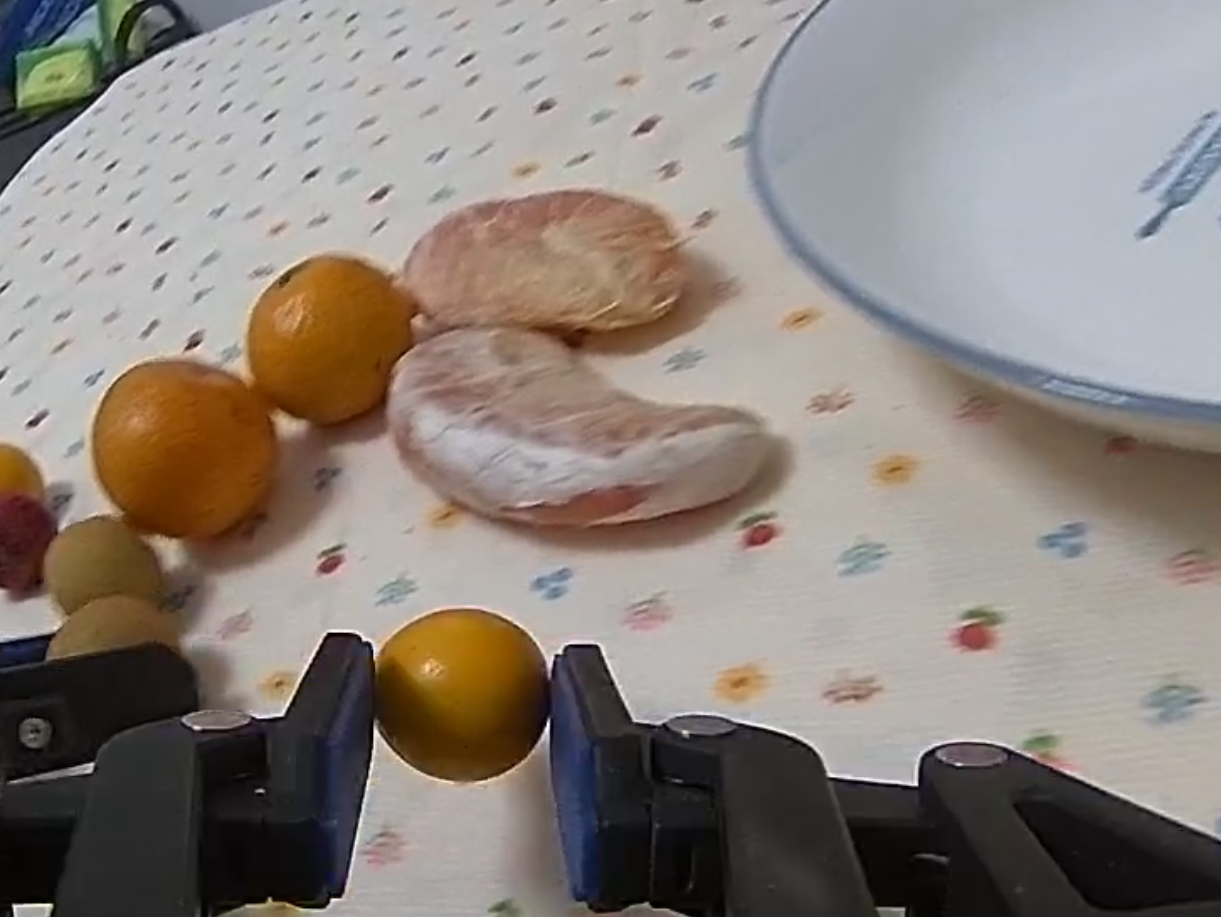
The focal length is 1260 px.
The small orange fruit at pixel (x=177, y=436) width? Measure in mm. Side to side, the width of the small orange fruit at pixel (x=177, y=436) is about 41 millimetres.
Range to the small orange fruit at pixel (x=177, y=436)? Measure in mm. In this image, the depth of the small orange fruit at pixel (x=177, y=436) is roughly 256 millimetres.
